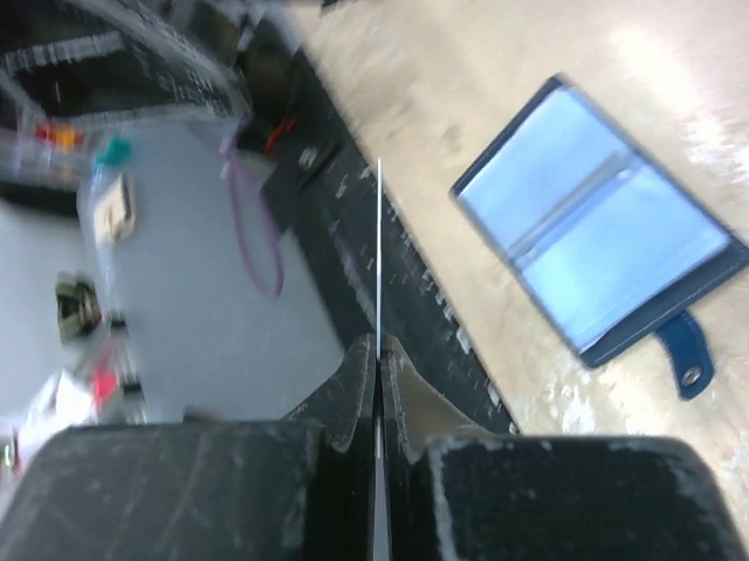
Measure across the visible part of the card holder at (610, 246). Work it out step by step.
Physical span: about 17.6 cm
Edge pixels: (493, 142), (706, 342)
Span in pixels = sqrt((706 - 493)^2 + (342 - 142)^2) = 292 px
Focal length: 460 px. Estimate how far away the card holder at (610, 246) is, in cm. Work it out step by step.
Depth = focal length * physical span / span in pixels = 460 * 17.6 / 292 = 27.7 cm
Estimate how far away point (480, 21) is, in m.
0.328
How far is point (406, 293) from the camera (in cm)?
36.5
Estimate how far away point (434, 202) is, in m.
0.353
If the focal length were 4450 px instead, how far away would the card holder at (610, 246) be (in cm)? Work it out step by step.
Depth = focal length * physical span / span in pixels = 4450 * 17.6 / 292 = 268.2 cm
